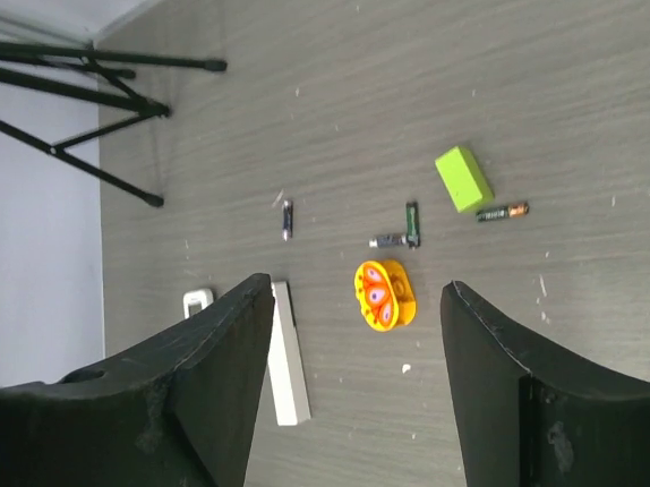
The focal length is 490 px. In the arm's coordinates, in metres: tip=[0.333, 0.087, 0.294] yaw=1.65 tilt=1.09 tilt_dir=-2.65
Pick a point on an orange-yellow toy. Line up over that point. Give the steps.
Orange-yellow toy: at (382, 283)
Spot straight below the gripper: (584, 270)
Offset right in the image ≈ -0.166 m
Offset up in the image ≈ -0.014 m
Image right, in the arm's axes = (cos(yaw), sin(yaw)) = (cos(1.65), sin(1.65)) = (-0.079, 0.997)
Image up, in the arm's axes = (-sin(yaw), cos(yaw)) = (-0.997, -0.079)
Move = offset right × image right + offset up × image up = -0.166 × (-0.079, 0.997) + (-0.014) × (-0.997, -0.079) = (0.027, -0.164) m
New position = tip + move = (0.333, 0.087) + (0.027, -0.164) = (0.360, -0.077) m
Length of the move = √(0.027² + (-0.164)²) = 0.166 m
Lined up to begin with (within 0.02 m)? 0.166 ≥ 0.02, so no
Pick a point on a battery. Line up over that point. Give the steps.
Battery: at (514, 210)
Spot straight below the gripper: (584, 270)
Offset right in the image ≈ -0.051 m
Offset up in the image ≈ 0.049 m
Image right, in the arm's axes = (cos(yaw), sin(yaw)) = (cos(1.65), sin(1.65)) = (-0.079, 0.997)
Image up, in the arm's axes = (-sin(yaw), cos(yaw)) = (-0.997, -0.079)
Move = offset right × image right + offset up × image up = -0.051 × (-0.079, 0.997) + 0.049 × (-0.997, -0.079) = (-0.045, -0.055) m
New position = tip + move = (0.333, 0.087) + (-0.045, -0.055) = (0.288, 0.032) m
Length of the move = √((-0.045)² + (-0.055)²) = 0.071 m
Lined up to begin with (within 0.02 m)? 0.071 ≥ 0.02, so no
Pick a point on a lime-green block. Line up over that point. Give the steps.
Lime-green block: at (458, 169)
Spot straight below the gripper: (584, 270)
Offset right in the image ≈ -0.093 m
Offset up in the image ≈ 0.085 m
Image right, in the arm's axes = (cos(yaw), sin(yaw)) = (cos(1.65), sin(1.65)) = (-0.079, 0.997)
Image up, in the arm's axes = (-sin(yaw), cos(yaw)) = (-0.997, -0.079)
Move = offset right × image right + offset up × image up = -0.093 × (-0.079, 0.997) + 0.085 × (-0.997, -0.079) = (-0.077, -0.099) m
New position = tip + move = (0.333, 0.087) + (-0.077, -0.099) = (0.256, -0.012) m
Length of the move = √((-0.077)² + (-0.099)²) = 0.125 m
Lined up to begin with (within 0.02 m)? 0.125 ≥ 0.02, so no
